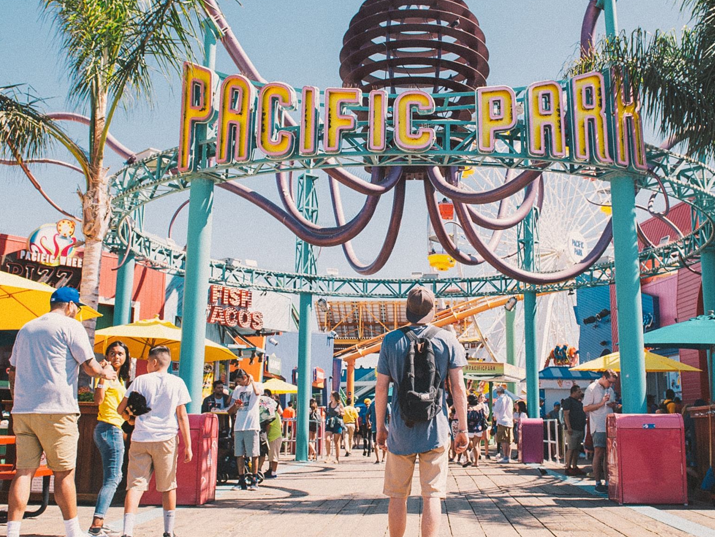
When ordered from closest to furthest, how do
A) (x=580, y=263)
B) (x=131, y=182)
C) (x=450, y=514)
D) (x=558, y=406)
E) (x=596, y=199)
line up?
(x=450, y=514) → (x=131, y=182) → (x=580, y=263) → (x=558, y=406) → (x=596, y=199)

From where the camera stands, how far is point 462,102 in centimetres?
1422

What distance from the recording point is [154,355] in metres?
6.67

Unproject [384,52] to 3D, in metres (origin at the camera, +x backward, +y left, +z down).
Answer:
(-13.30, -0.47, -3.76)

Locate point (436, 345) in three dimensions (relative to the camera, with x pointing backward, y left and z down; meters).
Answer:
(-4.86, -0.51, 0.49)

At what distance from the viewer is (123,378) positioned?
10325mm

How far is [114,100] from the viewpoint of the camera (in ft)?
36.9

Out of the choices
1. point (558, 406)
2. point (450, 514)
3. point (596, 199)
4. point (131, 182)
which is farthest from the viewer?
point (596, 199)

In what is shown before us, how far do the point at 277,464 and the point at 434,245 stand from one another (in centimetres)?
2094

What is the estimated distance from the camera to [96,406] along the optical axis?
9.35m

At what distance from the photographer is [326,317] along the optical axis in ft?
163

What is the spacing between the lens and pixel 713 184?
542 inches

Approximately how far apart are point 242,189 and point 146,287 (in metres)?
9.61

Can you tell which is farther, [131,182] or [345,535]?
[131,182]

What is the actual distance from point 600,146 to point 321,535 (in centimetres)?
762

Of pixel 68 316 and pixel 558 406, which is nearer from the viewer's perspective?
pixel 68 316

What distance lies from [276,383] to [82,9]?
1090cm

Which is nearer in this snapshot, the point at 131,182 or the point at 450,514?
the point at 450,514

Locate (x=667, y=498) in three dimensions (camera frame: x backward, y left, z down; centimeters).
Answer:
(-912, -376, 277)

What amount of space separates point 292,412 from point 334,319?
24.6m

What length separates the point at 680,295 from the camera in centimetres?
2344

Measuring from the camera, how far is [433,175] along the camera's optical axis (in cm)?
1395

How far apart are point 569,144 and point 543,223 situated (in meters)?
27.7
